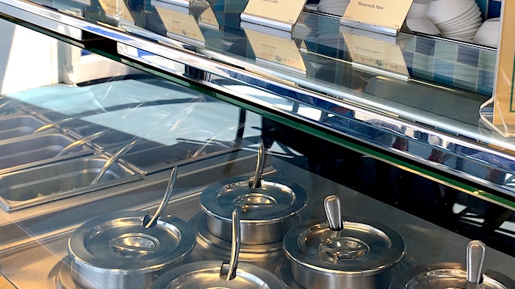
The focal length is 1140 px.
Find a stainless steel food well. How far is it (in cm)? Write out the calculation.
Location: (343, 256)
Opposite edges: (284, 250), (399, 260)
Apparent span = √((399 − 284)² + (260 − 250)²) = 115 px
True span ≈ 17.7 cm
Depth = focal length × true span ÷ apparent span = 1140 × 17.7 ÷ 115 = 175.5 cm
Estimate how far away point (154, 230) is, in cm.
194.4
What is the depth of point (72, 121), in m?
2.119
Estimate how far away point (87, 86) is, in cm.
206.6
